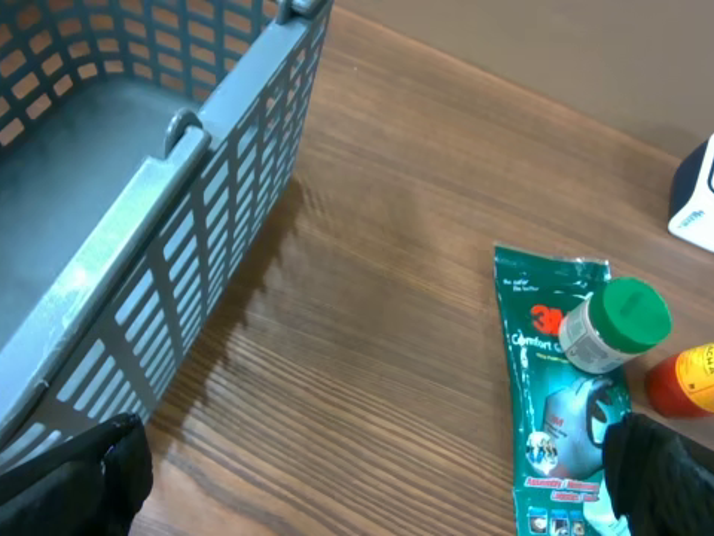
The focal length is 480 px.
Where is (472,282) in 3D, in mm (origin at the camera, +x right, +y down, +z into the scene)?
(122, 15, 504)

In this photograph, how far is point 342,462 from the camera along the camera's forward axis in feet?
1.304

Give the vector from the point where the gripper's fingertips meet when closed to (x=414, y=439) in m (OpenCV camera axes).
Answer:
(0.045, 0.115, 0.320)

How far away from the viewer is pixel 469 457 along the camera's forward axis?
415 mm

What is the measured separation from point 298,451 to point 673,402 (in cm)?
35.4

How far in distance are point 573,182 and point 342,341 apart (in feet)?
1.230

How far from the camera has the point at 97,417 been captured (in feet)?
0.821

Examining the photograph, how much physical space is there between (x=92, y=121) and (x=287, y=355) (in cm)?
31.4

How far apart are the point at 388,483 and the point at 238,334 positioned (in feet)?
0.595

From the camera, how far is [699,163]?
0.569 meters

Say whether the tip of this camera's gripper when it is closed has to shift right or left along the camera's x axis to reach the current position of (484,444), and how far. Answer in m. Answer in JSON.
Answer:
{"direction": "right", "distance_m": 0.109}

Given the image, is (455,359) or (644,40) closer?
(455,359)

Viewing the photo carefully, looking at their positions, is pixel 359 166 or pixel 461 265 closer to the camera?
pixel 461 265

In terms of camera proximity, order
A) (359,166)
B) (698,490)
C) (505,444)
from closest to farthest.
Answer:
1. (698,490)
2. (505,444)
3. (359,166)

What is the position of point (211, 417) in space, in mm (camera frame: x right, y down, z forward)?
(-117, 122, 399)

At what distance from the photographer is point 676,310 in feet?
1.741

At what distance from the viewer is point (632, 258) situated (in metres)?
0.559

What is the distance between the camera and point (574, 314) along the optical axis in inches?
17.79

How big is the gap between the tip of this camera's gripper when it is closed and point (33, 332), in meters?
0.134

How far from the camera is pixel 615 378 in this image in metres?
0.461

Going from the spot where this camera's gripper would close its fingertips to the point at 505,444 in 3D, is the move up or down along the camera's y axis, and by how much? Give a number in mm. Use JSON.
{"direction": "down", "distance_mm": 124}

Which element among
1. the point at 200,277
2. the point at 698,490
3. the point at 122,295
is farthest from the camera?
the point at 200,277

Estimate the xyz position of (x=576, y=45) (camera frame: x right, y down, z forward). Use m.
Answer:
(0.287, -0.290, 0.611)

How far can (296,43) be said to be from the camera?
0.893ft

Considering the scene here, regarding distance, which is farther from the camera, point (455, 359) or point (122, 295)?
point (455, 359)

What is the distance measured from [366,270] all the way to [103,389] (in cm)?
28.8

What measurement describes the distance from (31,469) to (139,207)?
135 millimetres
